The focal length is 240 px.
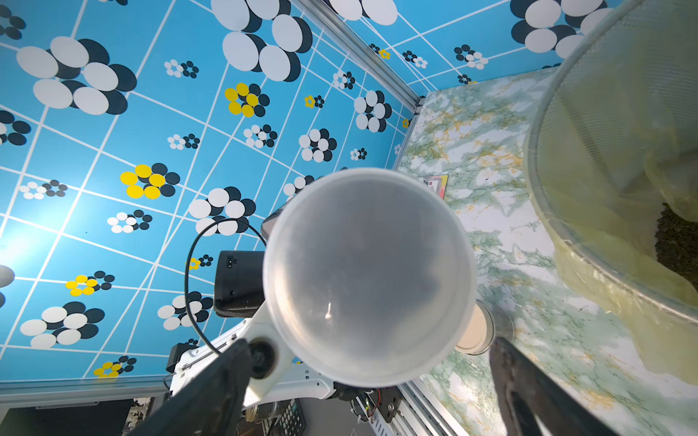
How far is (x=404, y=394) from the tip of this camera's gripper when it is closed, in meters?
0.557

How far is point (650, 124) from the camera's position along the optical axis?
0.284 metres

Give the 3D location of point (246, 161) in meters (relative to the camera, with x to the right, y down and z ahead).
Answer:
(-0.320, -0.136, 0.673)

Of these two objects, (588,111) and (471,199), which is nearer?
(588,111)

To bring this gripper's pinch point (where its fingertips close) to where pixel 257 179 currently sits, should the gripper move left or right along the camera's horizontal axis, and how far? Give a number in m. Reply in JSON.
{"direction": "left", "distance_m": 0.301}

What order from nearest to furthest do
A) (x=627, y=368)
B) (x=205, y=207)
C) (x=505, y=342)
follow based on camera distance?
1. (x=505, y=342)
2. (x=627, y=368)
3. (x=205, y=207)

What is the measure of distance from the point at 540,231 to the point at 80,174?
93.2 cm

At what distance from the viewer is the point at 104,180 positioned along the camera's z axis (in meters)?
0.537

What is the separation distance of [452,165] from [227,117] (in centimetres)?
59.4

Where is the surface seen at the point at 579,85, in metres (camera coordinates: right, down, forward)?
(0.216, -0.119, 0.243)

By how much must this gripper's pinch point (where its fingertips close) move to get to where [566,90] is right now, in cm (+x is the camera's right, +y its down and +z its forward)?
(20.2, -16.5, 14.7)

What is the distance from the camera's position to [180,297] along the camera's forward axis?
0.667m

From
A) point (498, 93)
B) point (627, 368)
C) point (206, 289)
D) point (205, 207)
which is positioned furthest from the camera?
point (206, 289)

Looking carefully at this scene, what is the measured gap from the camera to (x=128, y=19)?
19.61 inches

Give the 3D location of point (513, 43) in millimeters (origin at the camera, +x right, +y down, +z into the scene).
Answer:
(319, -338, 517)

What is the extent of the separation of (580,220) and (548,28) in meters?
0.444

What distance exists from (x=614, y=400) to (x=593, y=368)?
3.5cm

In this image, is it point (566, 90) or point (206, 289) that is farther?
point (206, 289)

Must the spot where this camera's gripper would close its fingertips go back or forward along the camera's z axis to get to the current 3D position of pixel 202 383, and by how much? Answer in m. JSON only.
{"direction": "back", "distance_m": 0.018}

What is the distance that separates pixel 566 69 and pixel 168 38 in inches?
28.73

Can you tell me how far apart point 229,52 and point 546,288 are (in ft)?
2.700

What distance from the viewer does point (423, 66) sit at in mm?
707

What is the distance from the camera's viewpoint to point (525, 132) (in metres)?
0.523

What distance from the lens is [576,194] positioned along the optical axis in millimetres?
254

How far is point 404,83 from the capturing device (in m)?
0.820

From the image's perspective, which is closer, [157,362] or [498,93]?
[498,93]

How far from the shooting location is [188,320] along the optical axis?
2.268 feet
